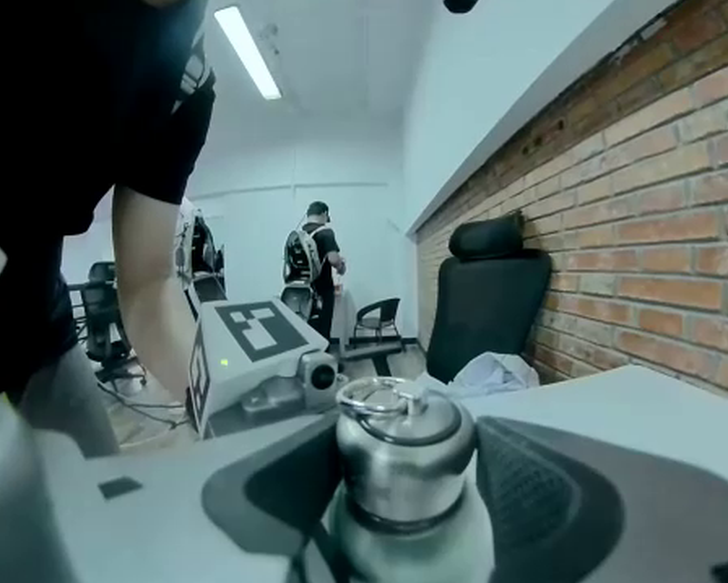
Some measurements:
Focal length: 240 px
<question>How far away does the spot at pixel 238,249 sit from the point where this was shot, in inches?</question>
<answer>127.4 inches</answer>
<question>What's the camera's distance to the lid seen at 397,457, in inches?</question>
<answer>2.9 inches</answer>
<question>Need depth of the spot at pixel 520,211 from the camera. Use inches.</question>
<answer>27.4 inches</answer>
